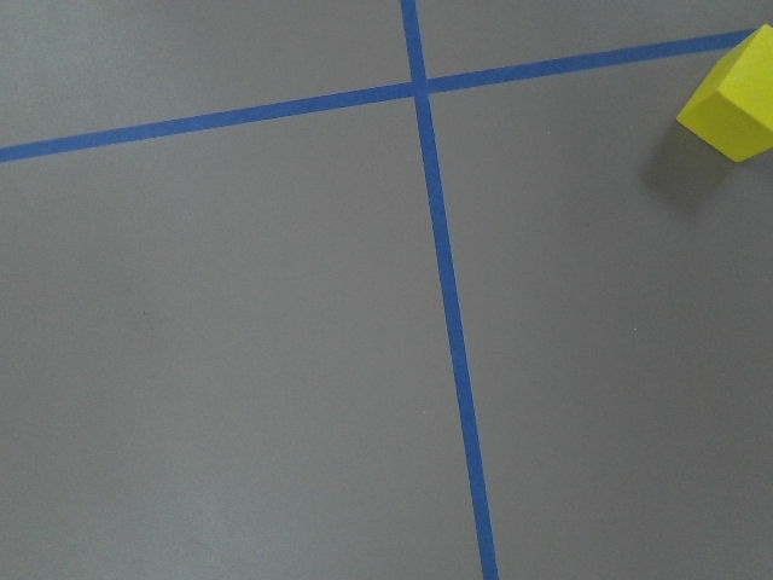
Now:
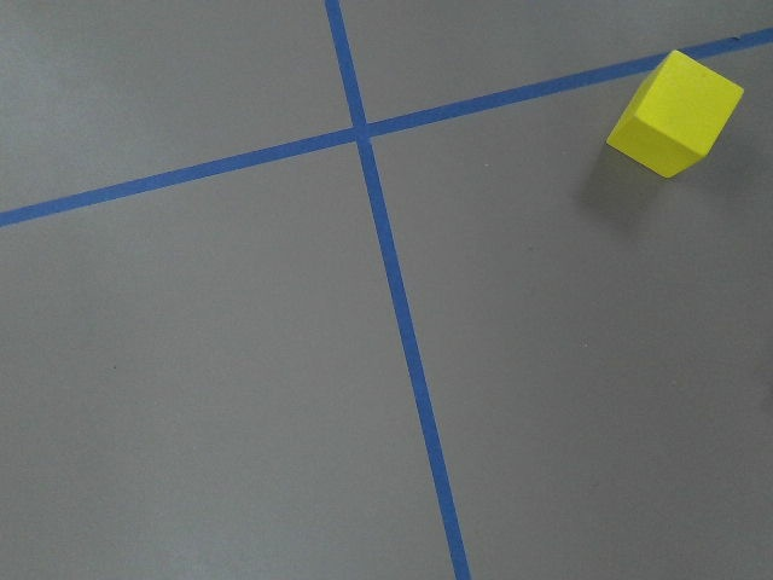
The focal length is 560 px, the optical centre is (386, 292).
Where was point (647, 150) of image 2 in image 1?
[722, 130]
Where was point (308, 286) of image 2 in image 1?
[351, 245]
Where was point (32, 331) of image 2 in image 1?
[60, 268]
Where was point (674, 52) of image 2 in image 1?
[765, 27]
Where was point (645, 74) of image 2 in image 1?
[725, 50]
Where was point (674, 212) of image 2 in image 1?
[740, 198]
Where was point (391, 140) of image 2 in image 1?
[451, 99]
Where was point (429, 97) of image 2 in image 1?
[494, 56]
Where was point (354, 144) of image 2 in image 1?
[411, 99]
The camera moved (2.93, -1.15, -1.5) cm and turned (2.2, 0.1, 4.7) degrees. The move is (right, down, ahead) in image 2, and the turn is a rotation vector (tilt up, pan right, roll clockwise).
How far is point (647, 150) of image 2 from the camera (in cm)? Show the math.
Same point in image 1: (722, 130)
Lens distortion: small
With the camera's turn undone = (722, 130) rotated by (-2.2, -0.1, -4.7) degrees = (704, 127)
Disparity in x = 704 - 647 = 57 px
Pixels from centre = 704 - 386 = 318 px
Depth = (focal length * move right - pixels from centre * move ahead) / disparity = (560 * 2.93 - 318 * (-1.5)) / 57 = (1640.8 - (-477)) / 57 = 2117.8 / 57 = 37.2 cm
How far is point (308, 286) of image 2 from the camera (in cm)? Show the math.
Same point in image 1: (351, 245)
Lens distortion: small
With the camera's turn undone = (351, 245) rotated by (-2.2, -0.1, -4.7) degrees = (347, 270)
Disparity in x = 347 - 308 = 39 px
Pixels from centre = 347 - 386 = -39 px
Depth = (focal length * move right - pixels from centre * move ahead) / disparity = (560 * 2.93 - (-39) * (-1.5)) / 39 = (1640.8 - 58.5) / 39 = 1582.3 / 39 = 40.6 cm
